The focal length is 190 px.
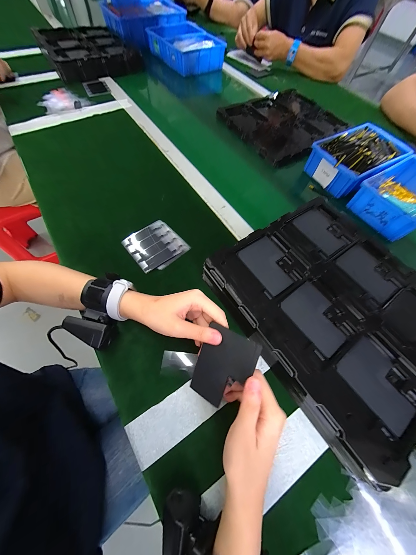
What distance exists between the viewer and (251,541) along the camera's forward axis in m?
0.16

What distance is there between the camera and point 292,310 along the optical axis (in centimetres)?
27.0

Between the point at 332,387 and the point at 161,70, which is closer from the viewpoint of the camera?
the point at 332,387

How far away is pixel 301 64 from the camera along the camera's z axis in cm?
77.3

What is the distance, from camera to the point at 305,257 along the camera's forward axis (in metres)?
0.31

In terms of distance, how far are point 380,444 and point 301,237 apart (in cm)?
28.7

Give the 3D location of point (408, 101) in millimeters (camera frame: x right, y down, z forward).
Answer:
(625, -546, 583)

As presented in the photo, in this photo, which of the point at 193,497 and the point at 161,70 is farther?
the point at 161,70

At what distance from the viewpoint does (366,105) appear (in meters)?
0.70

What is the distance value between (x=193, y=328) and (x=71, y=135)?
63.6 centimetres

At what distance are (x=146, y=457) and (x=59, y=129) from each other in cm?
74.3

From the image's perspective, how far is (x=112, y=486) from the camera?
0.32 meters

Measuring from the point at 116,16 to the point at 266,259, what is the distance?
107.5cm

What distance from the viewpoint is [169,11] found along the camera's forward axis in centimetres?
74.5

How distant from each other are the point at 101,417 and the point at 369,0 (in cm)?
162.3

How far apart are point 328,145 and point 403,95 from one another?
0.47 m

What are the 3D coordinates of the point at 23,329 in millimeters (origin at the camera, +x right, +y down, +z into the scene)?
(-966, 271, 982)

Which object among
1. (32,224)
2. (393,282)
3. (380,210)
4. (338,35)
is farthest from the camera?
(32,224)

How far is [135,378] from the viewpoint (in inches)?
10.19

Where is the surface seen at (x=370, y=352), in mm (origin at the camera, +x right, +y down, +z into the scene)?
(216, 100, 249)

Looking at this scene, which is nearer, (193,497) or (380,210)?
(193,497)

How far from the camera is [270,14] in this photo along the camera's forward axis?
0.96m

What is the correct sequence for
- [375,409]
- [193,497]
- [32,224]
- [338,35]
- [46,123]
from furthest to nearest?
1. [32,224]
2. [338,35]
3. [46,123]
4. [375,409]
5. [193,497]
